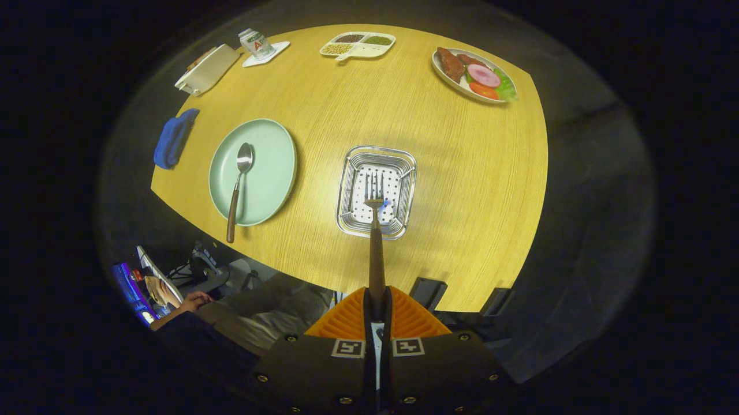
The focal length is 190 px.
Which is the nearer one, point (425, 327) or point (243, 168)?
point (425, 327)

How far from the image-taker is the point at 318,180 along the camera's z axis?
0.29 meters

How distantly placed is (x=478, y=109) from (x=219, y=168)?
52.9 cm

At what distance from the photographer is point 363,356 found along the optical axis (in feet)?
0.20

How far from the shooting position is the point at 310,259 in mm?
312

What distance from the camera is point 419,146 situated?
0.28 meters

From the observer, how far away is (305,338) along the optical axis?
0.233 ft

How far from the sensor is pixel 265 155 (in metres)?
0.28

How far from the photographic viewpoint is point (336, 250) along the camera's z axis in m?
0.31

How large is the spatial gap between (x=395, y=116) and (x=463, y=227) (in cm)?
24.7

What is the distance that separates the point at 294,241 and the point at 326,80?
35.7 cm

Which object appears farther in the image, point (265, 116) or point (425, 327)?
point (265, 116)

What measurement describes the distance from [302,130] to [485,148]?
12.87 inches

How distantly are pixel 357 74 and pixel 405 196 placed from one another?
0.964 feet

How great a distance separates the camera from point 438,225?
0.30m

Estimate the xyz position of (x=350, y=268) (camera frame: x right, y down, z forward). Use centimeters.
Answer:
(-4.0, 10.7, 31.4)

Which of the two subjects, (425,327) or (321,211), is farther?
(321,211)

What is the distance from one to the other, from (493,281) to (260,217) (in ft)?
1.52

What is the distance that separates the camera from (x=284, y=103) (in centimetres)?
27.5

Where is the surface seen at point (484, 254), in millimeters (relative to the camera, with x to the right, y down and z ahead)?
(204, 84, 302)

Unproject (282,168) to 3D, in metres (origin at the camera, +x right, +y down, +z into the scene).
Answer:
(-0.154, -0.091, 0.284)
